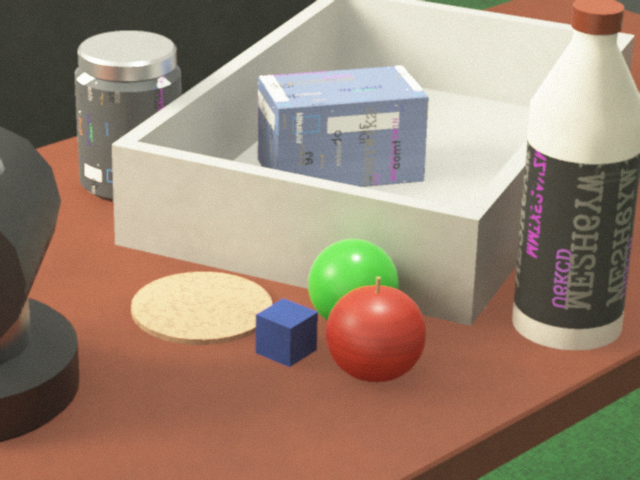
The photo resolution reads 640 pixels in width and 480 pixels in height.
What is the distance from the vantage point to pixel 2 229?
35.57 inches

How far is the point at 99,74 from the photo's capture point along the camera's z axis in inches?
47.24

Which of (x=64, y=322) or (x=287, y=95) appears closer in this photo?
(x=64, y=322)

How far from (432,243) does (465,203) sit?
177 mm

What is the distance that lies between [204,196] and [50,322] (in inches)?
6.61

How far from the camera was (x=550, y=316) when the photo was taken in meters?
1.061

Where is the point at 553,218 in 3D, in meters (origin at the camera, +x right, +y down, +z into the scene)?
(0.141, -0.013, 1.033)

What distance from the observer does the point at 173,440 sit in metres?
0.965

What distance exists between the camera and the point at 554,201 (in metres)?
1.028

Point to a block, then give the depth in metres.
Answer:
(286, 332), 1.032 metres

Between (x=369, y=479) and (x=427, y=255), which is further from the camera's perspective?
(x=427, y=255)

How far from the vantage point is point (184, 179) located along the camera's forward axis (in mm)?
1137

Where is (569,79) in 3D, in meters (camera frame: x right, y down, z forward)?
(0.147, -0.094, 1.007)

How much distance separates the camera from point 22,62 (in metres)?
1.548

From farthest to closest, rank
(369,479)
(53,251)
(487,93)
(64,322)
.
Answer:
(487,93)
(53,251)
(64,322)
(369,479)

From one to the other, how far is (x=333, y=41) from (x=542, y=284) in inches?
18.00

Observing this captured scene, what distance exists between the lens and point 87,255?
1.168m

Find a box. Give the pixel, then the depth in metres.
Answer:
[344,125], 1.244 metres

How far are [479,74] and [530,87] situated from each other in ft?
0.147
